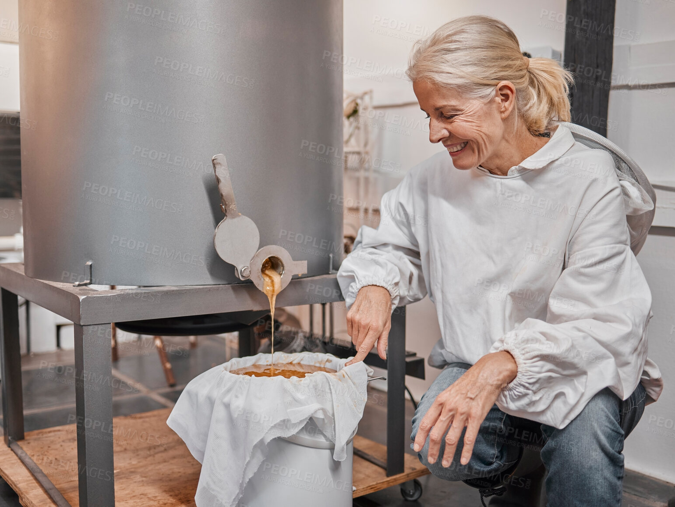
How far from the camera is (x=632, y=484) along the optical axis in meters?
1.87

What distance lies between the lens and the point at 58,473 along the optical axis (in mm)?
1689

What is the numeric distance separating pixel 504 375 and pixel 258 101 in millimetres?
822

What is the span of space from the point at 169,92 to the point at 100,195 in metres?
0.27

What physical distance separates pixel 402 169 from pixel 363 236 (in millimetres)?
1125

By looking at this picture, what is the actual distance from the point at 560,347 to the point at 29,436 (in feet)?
5.56

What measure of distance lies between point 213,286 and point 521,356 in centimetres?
70

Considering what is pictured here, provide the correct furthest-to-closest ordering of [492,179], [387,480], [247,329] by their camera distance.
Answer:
[247,329]
[387,480]
[492,179]

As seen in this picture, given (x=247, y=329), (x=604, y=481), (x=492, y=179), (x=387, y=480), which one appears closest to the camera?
(x=604, y=481)

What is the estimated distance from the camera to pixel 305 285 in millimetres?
1604

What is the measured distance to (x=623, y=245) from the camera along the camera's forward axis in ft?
4.13

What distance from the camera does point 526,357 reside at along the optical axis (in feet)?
3.67

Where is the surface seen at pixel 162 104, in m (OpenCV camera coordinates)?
(-0.38, -0.33, 1.37)

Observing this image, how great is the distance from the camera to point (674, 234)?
6.00 feet

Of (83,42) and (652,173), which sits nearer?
(83,42)

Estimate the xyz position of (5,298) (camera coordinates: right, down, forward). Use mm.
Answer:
(-986, 135, 1851)

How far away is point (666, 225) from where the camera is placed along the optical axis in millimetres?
1821

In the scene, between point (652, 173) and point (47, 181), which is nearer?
point (47, 181)

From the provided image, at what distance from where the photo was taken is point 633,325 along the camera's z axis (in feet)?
3.87

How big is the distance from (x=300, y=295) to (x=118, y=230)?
18.6 inches

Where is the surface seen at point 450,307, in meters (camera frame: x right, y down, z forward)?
(0.27, 0.13, 1.50)

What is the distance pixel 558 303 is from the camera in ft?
4.13

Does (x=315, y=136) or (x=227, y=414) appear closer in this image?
(x=227, y=414)
